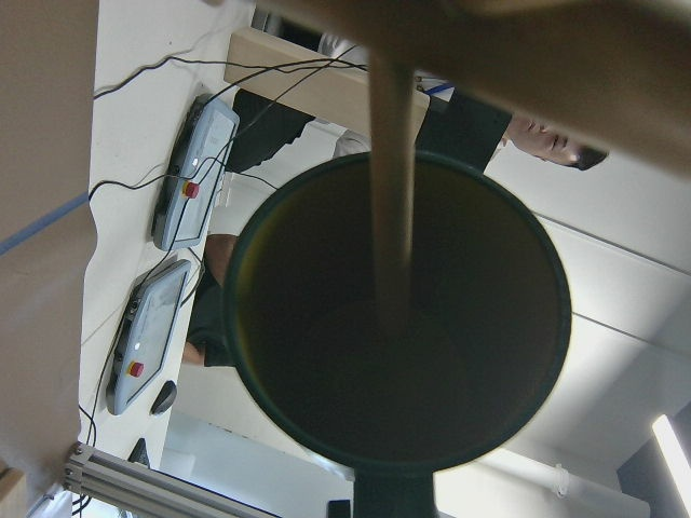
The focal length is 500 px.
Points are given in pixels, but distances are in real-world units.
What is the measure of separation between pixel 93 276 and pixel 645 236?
2.48 metres

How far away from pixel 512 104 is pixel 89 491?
0.73 meters

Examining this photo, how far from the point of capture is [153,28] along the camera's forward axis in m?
0.66

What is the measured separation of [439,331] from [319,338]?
40 millimetres

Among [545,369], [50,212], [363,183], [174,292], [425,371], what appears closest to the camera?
[545,369]

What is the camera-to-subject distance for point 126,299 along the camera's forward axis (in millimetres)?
920

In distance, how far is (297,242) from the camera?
134 mm

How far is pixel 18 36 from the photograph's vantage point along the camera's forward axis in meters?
0.30

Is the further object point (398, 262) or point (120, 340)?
point (120, 340)

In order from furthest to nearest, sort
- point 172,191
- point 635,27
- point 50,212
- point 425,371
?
1. point 172,191
2. point 50,212
3. point 425,371
4. point 635,27

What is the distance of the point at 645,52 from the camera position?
0.09 metres

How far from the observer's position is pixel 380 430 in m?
0.15

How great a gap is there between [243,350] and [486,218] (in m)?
0.07

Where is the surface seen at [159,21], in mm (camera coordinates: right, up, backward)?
(-248, 320, -665)

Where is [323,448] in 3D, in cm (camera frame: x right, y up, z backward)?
(-0.4, -3.6, -9.7)

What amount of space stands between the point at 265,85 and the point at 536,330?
0.96 m

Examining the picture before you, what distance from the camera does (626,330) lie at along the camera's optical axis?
104.62 inches

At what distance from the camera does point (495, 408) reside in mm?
128

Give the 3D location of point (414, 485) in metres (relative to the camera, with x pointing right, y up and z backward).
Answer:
(0.014, -0.047, -0.106)

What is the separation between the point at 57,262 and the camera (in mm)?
437

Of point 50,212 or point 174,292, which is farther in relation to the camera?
point 174,292

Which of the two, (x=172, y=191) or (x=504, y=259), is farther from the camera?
(x=172, y=191)

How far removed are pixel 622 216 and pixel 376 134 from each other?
104.29 inches
